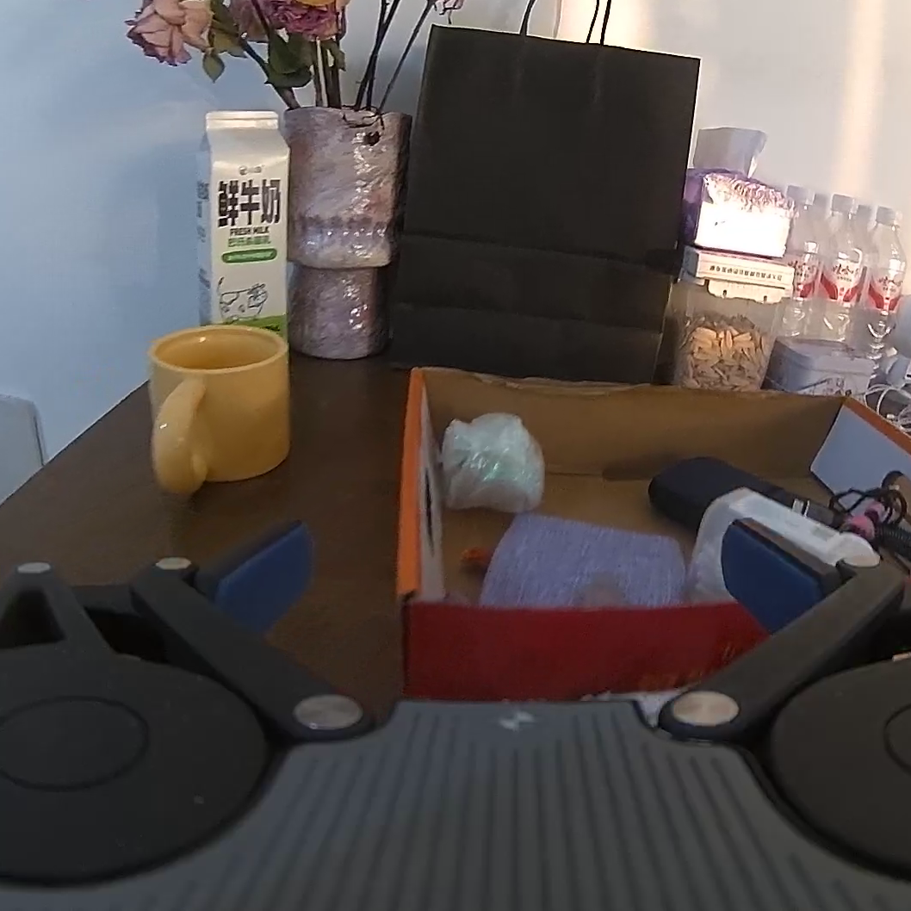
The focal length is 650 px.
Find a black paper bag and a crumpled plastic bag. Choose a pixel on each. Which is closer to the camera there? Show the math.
Black paper bag: at (545, 205), depth ≈ 57.6 cm
Crumpled plastic bag: at (492, 464), depth ≈ 35.9 cm
Compare the depths: 35.9 < 57.6
Closer to the camera: crumpled plastic bag
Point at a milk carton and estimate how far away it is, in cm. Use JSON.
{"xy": [244, 218], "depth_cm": 51.3}
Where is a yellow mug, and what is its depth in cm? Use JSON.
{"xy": [220, 407], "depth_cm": 35.8}
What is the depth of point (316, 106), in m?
0.532
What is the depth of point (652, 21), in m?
0.623
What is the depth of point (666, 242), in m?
0.579
